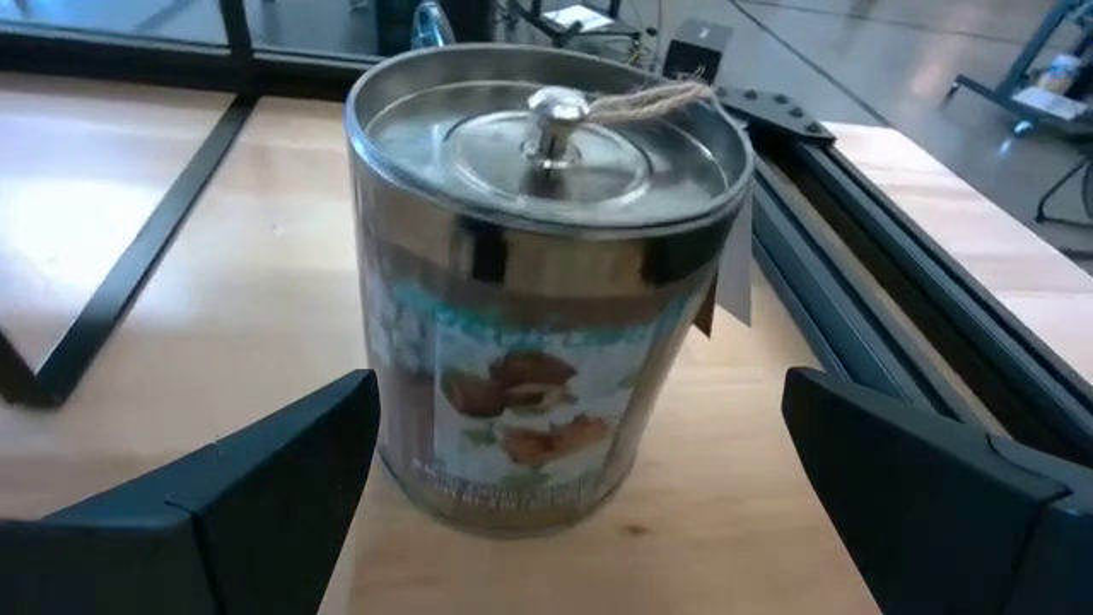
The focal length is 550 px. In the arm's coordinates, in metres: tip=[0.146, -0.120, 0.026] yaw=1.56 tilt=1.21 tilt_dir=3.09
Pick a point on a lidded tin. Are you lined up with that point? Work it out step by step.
Lidded tin: at (549, 281)
Spot straight below the gripper: (596, 399)
Error right in the picture ≈ -0.013 m
Error up in the picture ≈ -0.003 m
Picture right, in the arm's axes = (cos(yaw), sin(yaw)) = (cos(1.56), sin(1.56)) = (0.011, 1.000)
Picture up, in the arm's axes = (-sin(yaw), cos(yaw)) = (-1.000, 0.011)
Move = error right × picture right + error up × picture up = -0.013 × (0.011, 1.000) + (-0.003) × (-1.000, 0.011) = (0.003, -0.013) m
Goal = tip + move = (0.146, -0.120) + (0.003, -0.013) = (0.149, -0.133) m
Length of the move = √(0.003² + (-0.013)²) = 0.013 m
Lined up (within 0.02 m)? 0.013 < 0.02, so yes
